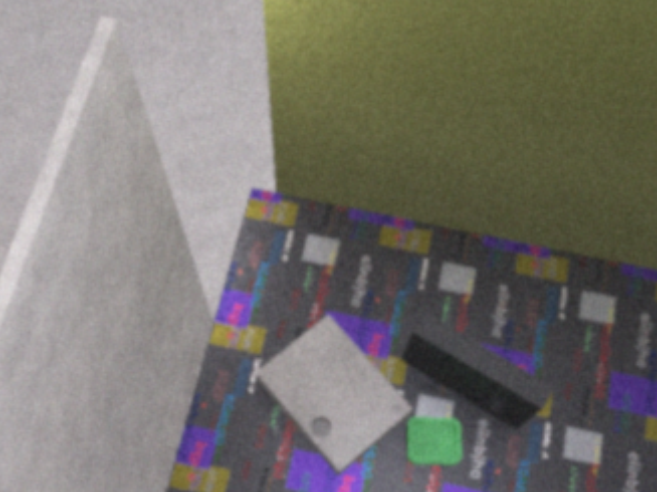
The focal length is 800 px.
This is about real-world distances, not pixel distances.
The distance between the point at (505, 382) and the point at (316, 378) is 26.5 cm.
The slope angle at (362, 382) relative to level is 0 degrees.
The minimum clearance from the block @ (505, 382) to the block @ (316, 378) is 4.7 cm.
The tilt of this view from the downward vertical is 25 degrees.
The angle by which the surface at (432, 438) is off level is 0 degrees.
